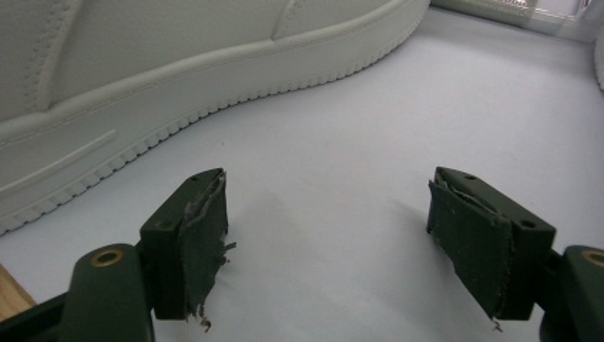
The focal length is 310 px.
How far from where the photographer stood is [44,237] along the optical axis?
10.7cm

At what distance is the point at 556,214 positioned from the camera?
11.0cm

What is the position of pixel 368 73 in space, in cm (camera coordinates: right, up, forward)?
(3.5, 5.1, 16.3)

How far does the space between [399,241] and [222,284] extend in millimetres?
59

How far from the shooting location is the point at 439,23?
19.5 centimetres

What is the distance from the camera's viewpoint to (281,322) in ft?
0.292

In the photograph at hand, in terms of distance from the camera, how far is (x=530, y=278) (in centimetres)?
6.3

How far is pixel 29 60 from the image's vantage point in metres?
0.082

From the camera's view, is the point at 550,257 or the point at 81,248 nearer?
the point at 550,257

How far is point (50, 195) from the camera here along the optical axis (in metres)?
0.110

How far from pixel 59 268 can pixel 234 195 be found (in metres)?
0.060

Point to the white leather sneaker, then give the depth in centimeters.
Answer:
(177,64), 11.1 centimeters

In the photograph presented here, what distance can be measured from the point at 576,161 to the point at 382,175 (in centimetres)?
8.0

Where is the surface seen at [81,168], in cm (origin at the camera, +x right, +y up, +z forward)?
(-8.1, 0.1, 11.3)

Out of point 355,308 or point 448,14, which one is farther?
point 448,14

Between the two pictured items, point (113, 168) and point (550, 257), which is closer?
point (550, 257)

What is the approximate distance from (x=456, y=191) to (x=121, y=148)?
118mm

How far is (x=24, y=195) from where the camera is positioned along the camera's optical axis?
0.104m
